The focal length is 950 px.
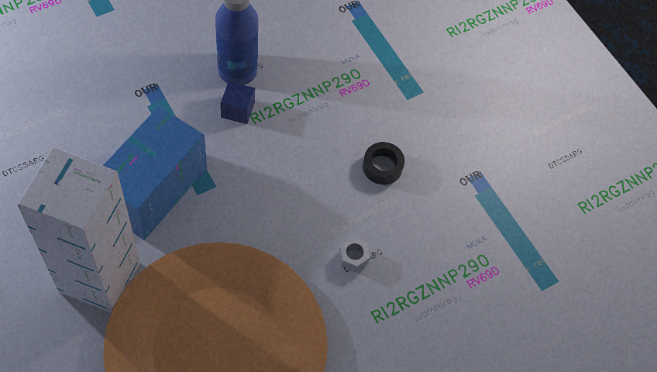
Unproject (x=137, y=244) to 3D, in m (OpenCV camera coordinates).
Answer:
(-0.221, 0.068, 1.102)

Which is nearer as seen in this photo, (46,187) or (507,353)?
(46,187)

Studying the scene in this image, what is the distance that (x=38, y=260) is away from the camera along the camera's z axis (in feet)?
3.555

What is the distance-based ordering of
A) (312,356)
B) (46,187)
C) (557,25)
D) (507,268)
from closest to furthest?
(46,187), (312,356), (507,268), (557,25)

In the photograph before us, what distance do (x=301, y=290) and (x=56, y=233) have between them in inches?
11.55

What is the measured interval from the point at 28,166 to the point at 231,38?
287 millimetres

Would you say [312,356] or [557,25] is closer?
[312,356]

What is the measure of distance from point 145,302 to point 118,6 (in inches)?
16.72

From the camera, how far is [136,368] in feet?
3.357

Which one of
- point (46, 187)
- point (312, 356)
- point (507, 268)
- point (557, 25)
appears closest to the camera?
point (46, 187)

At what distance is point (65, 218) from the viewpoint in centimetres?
87.3

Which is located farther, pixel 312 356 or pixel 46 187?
pixel 312 356

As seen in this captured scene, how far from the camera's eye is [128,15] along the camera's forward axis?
1254 mm

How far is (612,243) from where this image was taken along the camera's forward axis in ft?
3.765

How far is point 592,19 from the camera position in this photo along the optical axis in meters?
2.439

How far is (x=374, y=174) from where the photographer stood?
1147 millimetres

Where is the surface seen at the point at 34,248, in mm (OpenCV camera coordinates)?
(-336, 71, 1090)

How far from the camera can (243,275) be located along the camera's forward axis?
1.083 metres

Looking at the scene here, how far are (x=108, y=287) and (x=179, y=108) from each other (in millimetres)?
281

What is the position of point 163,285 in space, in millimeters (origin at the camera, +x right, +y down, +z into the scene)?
(-185, 112, 1069)

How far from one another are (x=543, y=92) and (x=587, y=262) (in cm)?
24.1

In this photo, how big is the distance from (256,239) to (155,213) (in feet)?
0.398

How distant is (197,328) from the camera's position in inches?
41.54
